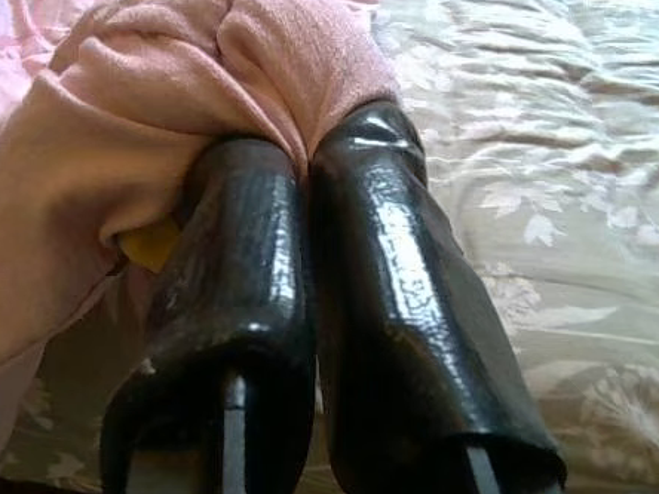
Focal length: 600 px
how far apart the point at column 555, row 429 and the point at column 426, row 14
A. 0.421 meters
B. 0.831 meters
A
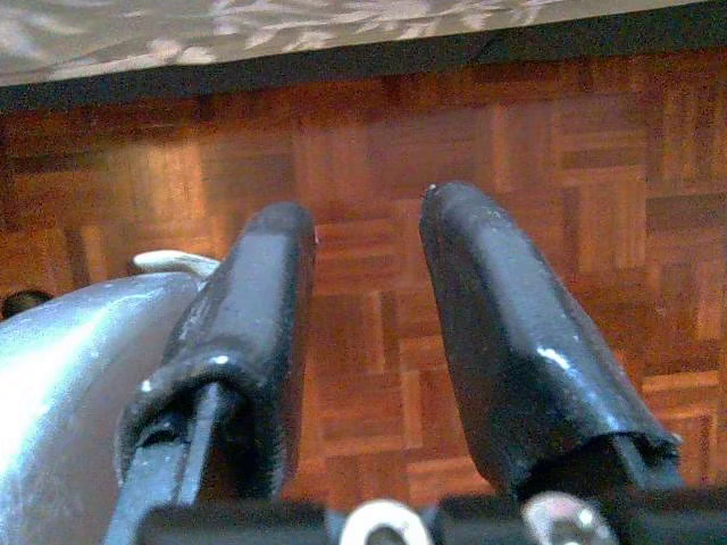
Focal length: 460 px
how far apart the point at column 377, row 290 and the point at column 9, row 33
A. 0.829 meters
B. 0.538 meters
B
